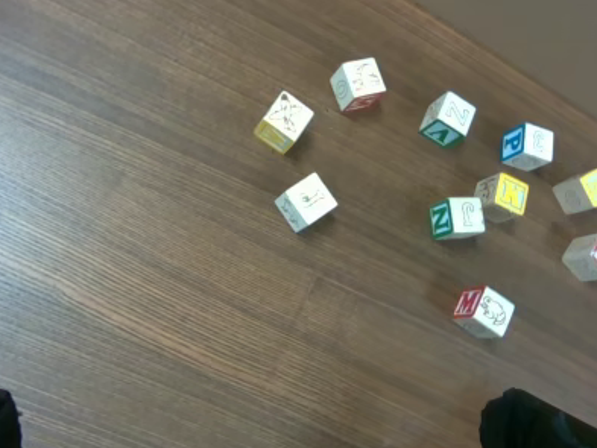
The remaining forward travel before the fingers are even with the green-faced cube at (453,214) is 29cm.
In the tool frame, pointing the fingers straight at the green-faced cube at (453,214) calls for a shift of 15cm right and 8cm down.
